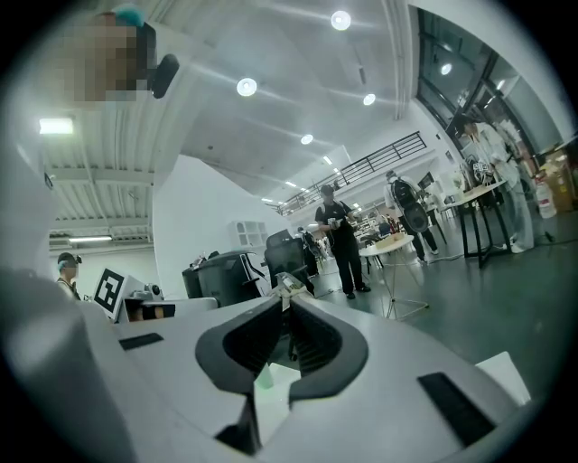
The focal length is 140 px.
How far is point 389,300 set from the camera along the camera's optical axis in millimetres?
1221

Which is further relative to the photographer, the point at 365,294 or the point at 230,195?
the point at 230,195

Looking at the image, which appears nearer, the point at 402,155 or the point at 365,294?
the point at 365,294

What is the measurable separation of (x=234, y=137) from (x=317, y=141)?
133.97 inches

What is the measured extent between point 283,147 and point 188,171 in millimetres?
4161

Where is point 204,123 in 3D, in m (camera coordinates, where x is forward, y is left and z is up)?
(3.426, 2.827, 3.472)

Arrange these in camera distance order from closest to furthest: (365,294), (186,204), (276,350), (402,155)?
(276,350) < (365,294) < (186,204) < (402,155)

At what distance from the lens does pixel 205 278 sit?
4.176 ft

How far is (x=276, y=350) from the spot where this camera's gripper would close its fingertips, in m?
1.49

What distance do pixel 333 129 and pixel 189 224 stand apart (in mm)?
6011

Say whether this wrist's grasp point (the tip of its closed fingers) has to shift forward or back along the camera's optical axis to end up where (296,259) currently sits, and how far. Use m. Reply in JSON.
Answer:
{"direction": "forward", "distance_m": 1.323}

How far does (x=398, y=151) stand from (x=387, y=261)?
4345 mm

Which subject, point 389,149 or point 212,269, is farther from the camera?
point 389,149

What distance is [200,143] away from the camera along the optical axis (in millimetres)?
4034

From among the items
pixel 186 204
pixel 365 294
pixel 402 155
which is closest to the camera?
pixel 365 294

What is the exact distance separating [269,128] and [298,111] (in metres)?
1.23

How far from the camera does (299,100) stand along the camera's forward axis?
11.780ft

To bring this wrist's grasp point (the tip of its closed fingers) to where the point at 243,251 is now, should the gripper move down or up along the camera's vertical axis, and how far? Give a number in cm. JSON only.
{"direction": "down", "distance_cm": 22.0}

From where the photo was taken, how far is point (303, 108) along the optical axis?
3.91 metres

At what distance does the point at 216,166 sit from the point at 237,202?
335.1 cm

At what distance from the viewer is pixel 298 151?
5616 millimetres

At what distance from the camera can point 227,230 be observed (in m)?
2.66

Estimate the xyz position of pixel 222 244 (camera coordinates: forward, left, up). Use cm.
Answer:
(240.5, 126.1, -31.5)

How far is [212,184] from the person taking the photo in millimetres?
2889

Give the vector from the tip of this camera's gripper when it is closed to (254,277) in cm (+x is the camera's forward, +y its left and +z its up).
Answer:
(132.4, 38.4, -49.1)

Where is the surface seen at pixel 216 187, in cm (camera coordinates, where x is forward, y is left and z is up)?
(293.2, 173.5, 95.3)

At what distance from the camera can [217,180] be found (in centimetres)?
307.5
